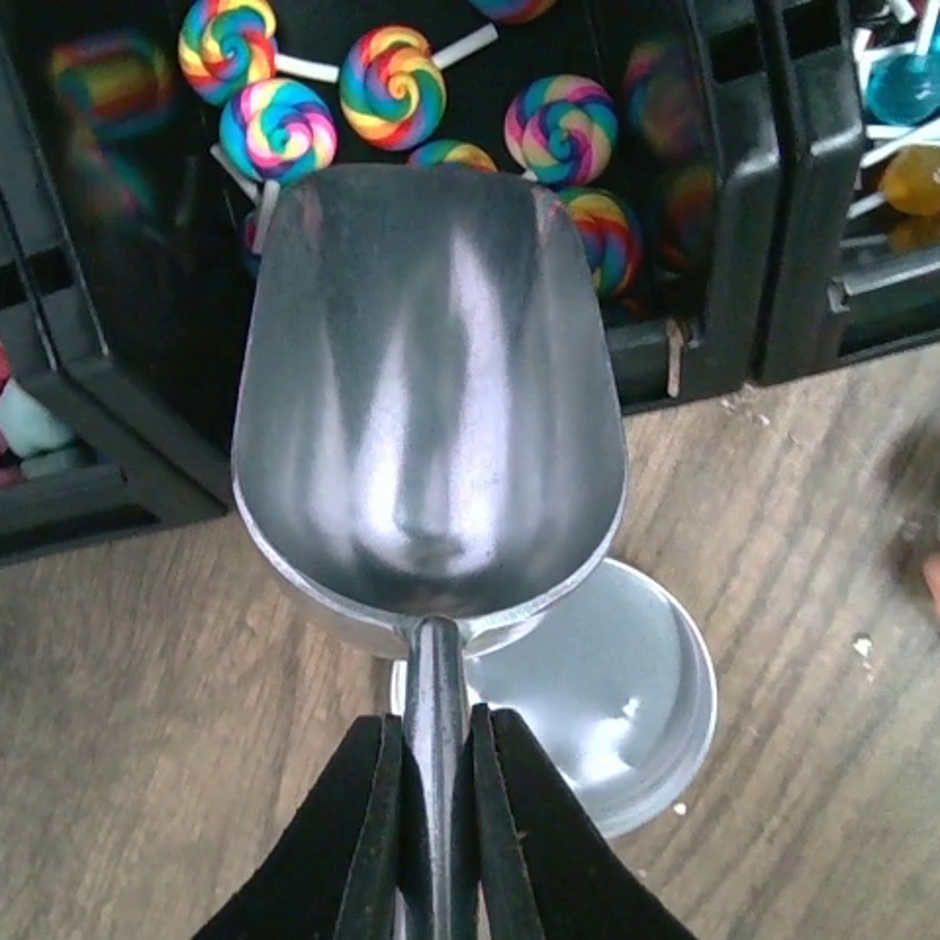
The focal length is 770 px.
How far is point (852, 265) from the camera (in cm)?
14.0
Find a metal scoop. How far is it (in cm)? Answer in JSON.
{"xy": [429, 461], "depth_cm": 11.4}
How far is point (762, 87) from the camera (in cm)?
10.8
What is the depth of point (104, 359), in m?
0.129
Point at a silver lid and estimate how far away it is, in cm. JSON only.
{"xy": [611, 686], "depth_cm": 21.4}
